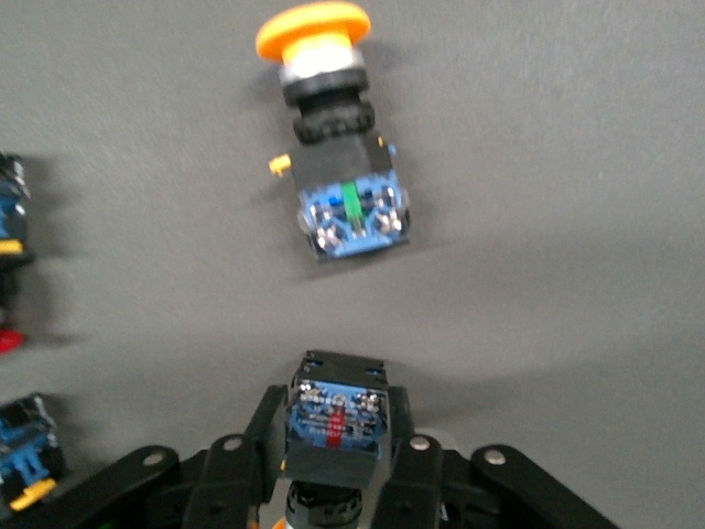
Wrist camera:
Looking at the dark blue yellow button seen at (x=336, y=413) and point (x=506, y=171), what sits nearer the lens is the dark blue yellow button seen at (x=336, y=413).
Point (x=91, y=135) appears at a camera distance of 16.5 centimeters.
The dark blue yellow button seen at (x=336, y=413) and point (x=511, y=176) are 11.0 centimeters apart.
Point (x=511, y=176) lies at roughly 16.5 centimeters from the camera.
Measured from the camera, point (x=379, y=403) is 14.4 centimeters away.
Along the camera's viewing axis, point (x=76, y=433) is 18.1 centimeters out.
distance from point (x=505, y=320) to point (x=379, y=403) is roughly 6.5 centimeters
